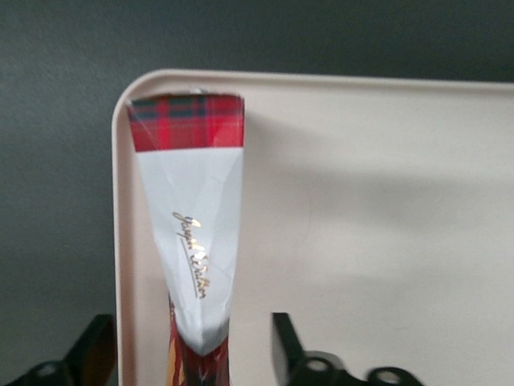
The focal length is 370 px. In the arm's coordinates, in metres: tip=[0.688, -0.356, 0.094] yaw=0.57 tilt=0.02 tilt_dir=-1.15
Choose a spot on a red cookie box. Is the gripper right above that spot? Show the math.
Red cookie box: at (193, 249)
Where the gripper would land: (188, 324)
Gap right in the picture ≈ 0.003 m
Gap up in the picture ≈ 0.041 m
Picture right, in the arm's axes = (cos(yaw), sin(yaw)) = (cos(0.57), sin(0.57)) = (0.842, 0.540)
Picture up, in the arm's axes = (-sin(yaw), cos(yaw)) = (-0.540, 0.842)
Move = gap right × picture right + gap up × picture up = 0.003 × (0.842, 0.540) + 0.041 × (-0.540, 0.842) = (-0.020, 0.036) m
Target = tip + move = (0.688, -0.356) + (-0.020, 0.036) = (0.668, -0.320) m
Distance to move = √((-0.020)² + 0.036²) = 0.041 m
Lined up (within 0.02 m)? 0.041 ≥ 0.02, so no
